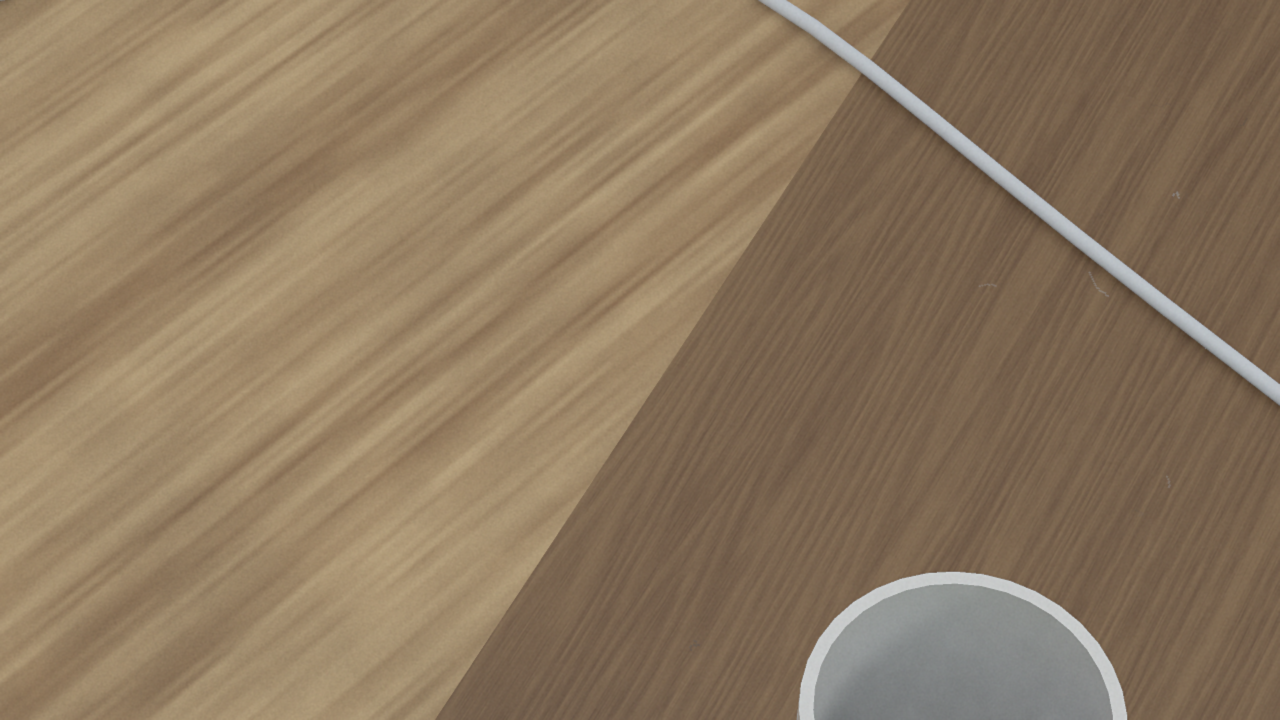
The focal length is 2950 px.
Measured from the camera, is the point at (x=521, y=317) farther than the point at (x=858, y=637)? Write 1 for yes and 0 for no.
1
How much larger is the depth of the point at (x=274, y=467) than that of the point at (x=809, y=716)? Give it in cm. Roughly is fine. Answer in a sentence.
Seen from the camera, the point at (x=274, y=467) lies further off than the point at (x=809, y=716) by about 16 cm.
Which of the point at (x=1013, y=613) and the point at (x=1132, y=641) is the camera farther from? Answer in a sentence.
In this photo, of the point at (x=1013, y=613) and the point at (x=1132, y=641), the more distant one is the point at (x=1132, y=641).
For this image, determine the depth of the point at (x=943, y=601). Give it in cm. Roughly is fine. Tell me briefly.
The depth of the point at (x=943, y=601) is 65 cm.
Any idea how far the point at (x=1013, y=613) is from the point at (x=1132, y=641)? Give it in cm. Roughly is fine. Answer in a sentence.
The point at (x=1013, y=613) and the point at (x=1132, y=641) sit about 12 cm from each other.
